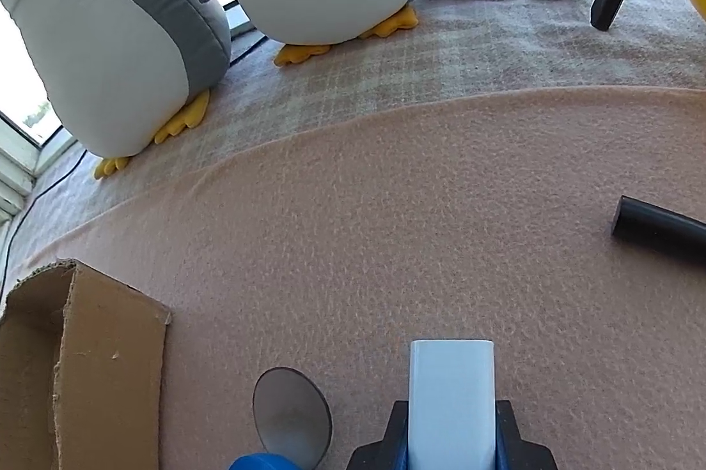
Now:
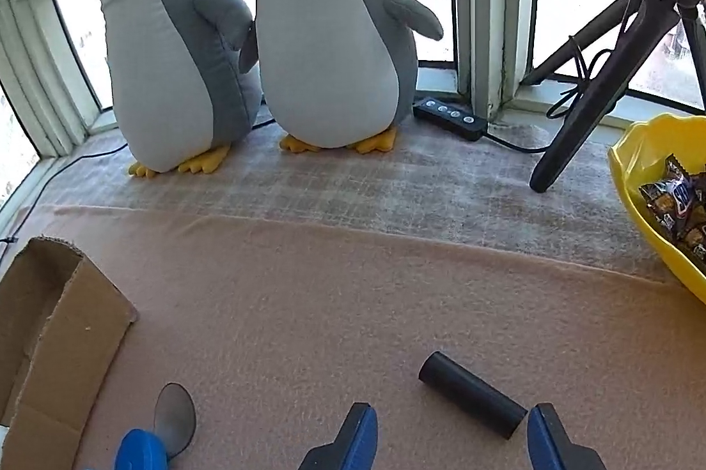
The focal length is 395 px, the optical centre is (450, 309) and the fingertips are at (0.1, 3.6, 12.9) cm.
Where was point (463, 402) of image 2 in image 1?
[672, 246]
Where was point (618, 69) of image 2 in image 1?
out of view
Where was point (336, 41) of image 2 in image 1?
out of view
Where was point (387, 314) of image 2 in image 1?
[526, 177]
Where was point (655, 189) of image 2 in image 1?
out of view
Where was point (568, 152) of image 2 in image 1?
out of view
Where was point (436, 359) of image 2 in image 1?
[629, 204]
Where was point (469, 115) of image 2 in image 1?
out of view
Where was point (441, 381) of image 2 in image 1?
[644, 226]
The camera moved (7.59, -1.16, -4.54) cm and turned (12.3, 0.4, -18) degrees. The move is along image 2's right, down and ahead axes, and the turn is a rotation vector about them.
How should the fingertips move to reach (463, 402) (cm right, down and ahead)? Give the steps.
In image 1: (672, 246)
Lens distortion: too large to triangulate
Depth by eye: about 17.4 cm
Right of the camera = (x - centre x) * depth / focal length = (463 - 450) * 17.4 / 395 = 0.6 cm
Down from the camera = (y - centre y) * depth / focal length = (402 - 309) * 17.4 / 395 = 4.1 cm
From the fingertips = (right, down, depth) - fingertips = (0.6, 4.1, 17.4) - (0.1, 3.6, 12.9) = (0.5, 0.5, 4.5) cm
If I closed now, would that point be between the fingertips? no
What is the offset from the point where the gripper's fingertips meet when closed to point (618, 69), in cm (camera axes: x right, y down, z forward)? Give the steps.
In image 1: out of view, so can't triangulate
Depth by eye: about 19.3 cm
Right of the camera: about 10.3 cm
Down from the camera: about -14.7 cm
From the fingertips = (right, down, depth) - fingertips = (10.3, -14.7, 19.3) - (0.1, 3.6, 12.9) = (10.2, -18.3, 6.4) cm
If I closed now, would that point be between the fingertips? no
